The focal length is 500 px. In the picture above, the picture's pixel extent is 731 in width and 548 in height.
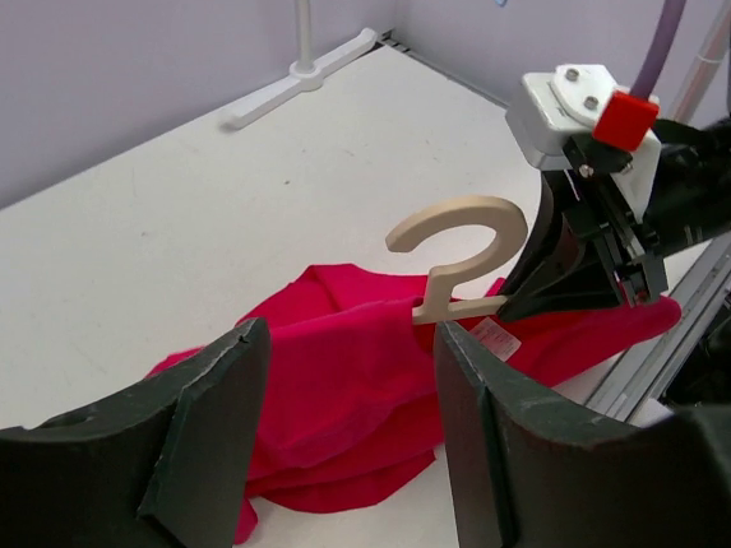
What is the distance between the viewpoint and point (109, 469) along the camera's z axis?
62 millimetres

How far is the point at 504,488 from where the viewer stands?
7.2 centimetres

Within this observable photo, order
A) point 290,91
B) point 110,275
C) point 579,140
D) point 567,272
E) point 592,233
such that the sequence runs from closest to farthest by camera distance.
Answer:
1. point 579,140
2. point 592,233
3. point 567,272
4. point 110,275
5. point 290,91

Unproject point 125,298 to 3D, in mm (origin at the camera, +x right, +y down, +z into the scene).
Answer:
(-289, 30, 603)

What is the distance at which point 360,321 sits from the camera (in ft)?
1.108

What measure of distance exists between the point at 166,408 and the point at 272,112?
81.5 cm

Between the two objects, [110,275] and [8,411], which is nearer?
[8,411]

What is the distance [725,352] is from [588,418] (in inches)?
23.08

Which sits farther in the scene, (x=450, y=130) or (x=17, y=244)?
(x=450, y=130)

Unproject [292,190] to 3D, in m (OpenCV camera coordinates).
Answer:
(-0.105, -0.120, 0.723)

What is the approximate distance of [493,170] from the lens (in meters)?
0.760

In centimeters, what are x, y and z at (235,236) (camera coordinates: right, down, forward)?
(-17.3, -5.0, 66.7)

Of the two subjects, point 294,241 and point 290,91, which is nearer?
point 294,241

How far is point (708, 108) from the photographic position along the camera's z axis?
69.2cm

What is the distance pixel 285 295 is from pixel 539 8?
61.6 cm

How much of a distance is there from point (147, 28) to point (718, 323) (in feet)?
2.727

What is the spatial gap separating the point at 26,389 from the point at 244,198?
13.76 inches

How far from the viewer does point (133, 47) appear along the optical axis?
0.690 m

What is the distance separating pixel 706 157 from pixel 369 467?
352 mm

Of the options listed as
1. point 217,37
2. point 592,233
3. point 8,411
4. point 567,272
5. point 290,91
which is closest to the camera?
point 592,233

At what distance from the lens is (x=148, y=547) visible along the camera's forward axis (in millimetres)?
75

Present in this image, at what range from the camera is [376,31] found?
1009 millimetres

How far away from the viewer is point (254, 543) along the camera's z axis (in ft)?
1.468
